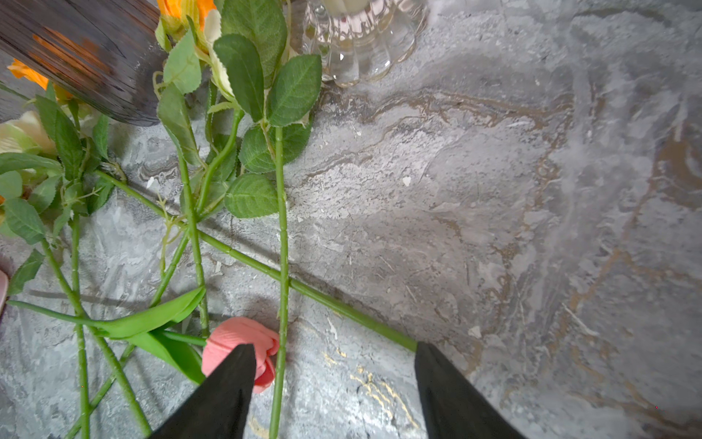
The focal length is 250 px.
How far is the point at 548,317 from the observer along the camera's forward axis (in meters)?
0.122

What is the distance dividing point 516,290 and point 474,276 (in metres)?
0.020

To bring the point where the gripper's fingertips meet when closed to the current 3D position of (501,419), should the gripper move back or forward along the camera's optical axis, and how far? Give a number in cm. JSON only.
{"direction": "back", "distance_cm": 3.4}

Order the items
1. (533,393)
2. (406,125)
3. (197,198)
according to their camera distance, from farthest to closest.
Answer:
(197,198)
(406,125)
(533,393)

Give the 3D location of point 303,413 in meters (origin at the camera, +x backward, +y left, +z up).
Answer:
(-0.155, 0.021, -0.117)

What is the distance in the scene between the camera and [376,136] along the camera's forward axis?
0.168m

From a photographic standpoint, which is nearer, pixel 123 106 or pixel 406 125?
pixel 406 125

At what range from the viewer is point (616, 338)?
0.112m

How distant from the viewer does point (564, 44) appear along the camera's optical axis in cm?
13.8

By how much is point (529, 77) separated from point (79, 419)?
1.394ft

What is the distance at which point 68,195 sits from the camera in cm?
25.4

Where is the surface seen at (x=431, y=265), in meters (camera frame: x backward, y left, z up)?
(-0.144, -0.056, -0.027)

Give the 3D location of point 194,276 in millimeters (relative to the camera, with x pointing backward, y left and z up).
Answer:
(-205, 119, -47)

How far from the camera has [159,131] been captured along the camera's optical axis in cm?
25.0

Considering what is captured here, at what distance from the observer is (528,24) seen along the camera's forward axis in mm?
146

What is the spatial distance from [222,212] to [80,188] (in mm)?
190

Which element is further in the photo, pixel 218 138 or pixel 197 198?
pixel 218 138

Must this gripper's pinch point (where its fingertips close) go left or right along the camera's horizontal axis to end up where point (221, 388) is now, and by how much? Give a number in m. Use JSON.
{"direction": "left", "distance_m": 0.031}

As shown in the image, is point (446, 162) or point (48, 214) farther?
point (48, 214)

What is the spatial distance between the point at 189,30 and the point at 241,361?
0.203 meters

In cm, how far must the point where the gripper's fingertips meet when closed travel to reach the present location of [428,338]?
6.8

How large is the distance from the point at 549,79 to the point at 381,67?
0.098m

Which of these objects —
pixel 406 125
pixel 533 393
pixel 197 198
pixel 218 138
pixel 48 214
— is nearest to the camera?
pixel 533 393

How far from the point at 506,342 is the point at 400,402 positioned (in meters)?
0.065

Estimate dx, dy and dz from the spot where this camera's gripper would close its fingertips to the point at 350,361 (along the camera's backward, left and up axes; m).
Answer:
(-0.056, -0.007, -0.033)

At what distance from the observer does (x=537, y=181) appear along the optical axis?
0.435ft

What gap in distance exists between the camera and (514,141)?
0.456 ft
